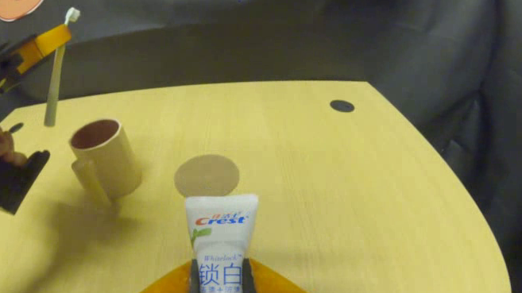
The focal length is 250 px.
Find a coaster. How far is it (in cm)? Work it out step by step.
Pixel: (206, 175)
Edge pixels: (174, 176), (239, 174)
Apparent size = √((239 - 174)² + (176 - 174)²) = 65 px
Physical size ≈ 9.5 cm
Depth = focal length · physical size / apparent size = 250 · 9.5 / 65 = 36.5 cm
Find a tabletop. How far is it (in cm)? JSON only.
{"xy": [351, 216], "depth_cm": 28.7}
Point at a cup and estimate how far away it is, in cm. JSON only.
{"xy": [105, 159], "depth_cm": 29.2}
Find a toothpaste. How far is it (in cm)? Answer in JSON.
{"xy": [221, 256], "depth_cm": 13.6}
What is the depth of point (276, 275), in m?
0.120
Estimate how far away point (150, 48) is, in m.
0.535
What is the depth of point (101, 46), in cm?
51.9
